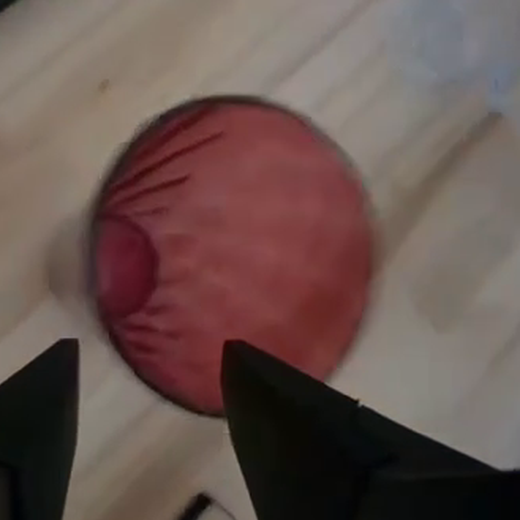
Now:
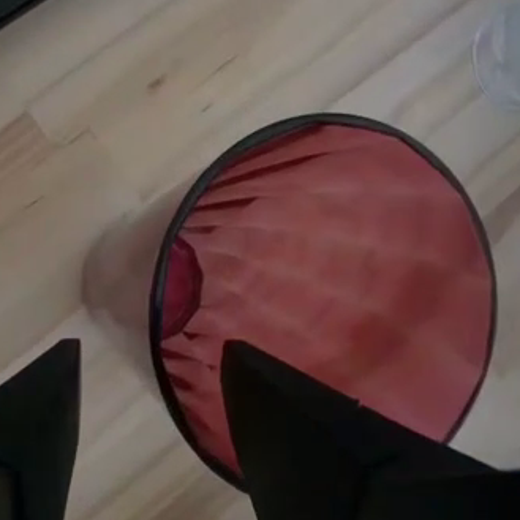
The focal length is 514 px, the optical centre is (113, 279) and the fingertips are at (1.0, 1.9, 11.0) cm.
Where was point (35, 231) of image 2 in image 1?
[1, 228]
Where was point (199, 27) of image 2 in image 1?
[142, 32]
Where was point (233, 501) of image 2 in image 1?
[206, 464]
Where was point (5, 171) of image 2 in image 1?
out of view
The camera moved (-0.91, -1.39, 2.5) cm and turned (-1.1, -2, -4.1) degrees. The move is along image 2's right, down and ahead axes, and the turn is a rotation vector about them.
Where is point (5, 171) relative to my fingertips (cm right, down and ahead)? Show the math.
Match in image 1: out of view, so can't triangulate
Depth ≈ 24.4 cm
Right of the camera = (x − centre x) × depth / focal length = (5 − 113) × 24.4 / 514 = -5.1 cm
Down from the camera = (y − centre y) × depth / focal length = (171 − 279) × 24.4 / 514 = -5.1 cm
Offset = (right, down, depth) − fingertips = (-5.1, -5.1, 24.4) − (1.0, 1.9, 11.0) = (-6.1, -7.0, 13.4) cm
Would closing now pinch that exact spot? no
